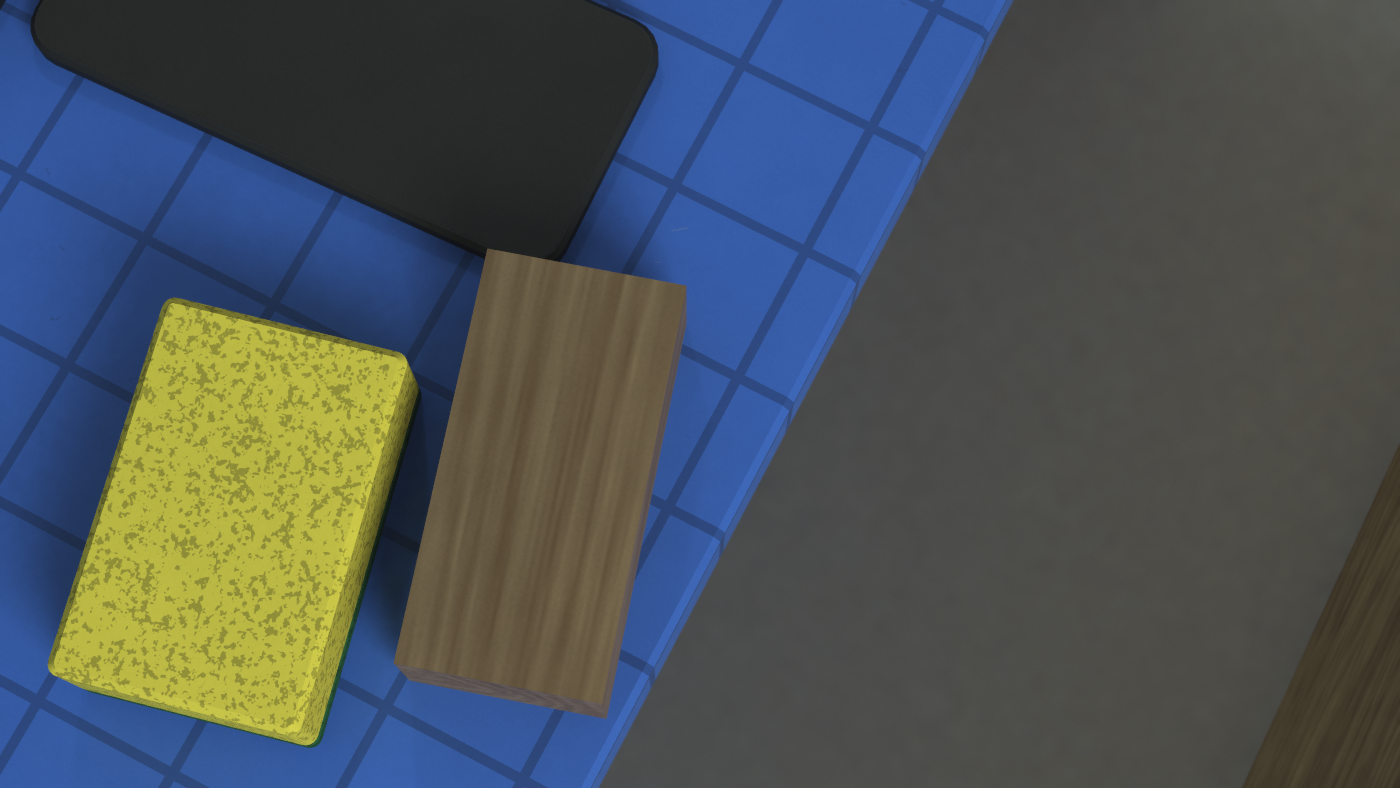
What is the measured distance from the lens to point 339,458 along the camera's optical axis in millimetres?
558

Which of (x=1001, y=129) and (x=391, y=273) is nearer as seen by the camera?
(x=391, y=273)

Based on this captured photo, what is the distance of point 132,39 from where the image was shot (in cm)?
61.3

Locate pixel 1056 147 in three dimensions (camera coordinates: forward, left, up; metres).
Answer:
(1.582, -0.246, 0.170)

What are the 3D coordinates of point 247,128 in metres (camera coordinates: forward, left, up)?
(0.607, 0.120, 0.070)

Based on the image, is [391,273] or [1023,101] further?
[1023,101]

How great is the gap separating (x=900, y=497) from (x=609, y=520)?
978 millimetres

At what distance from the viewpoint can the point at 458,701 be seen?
1.897 feet

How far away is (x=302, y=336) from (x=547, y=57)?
0.106 metres

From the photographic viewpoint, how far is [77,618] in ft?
1.797

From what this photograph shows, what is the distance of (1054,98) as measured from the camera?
1.590 m

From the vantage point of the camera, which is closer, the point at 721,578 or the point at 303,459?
the point at 303,459

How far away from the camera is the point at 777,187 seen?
2.009 ft

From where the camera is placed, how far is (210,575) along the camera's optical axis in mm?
550

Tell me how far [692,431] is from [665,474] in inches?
0.53

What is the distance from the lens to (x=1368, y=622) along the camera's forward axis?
1350mm

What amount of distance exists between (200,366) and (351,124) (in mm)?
84
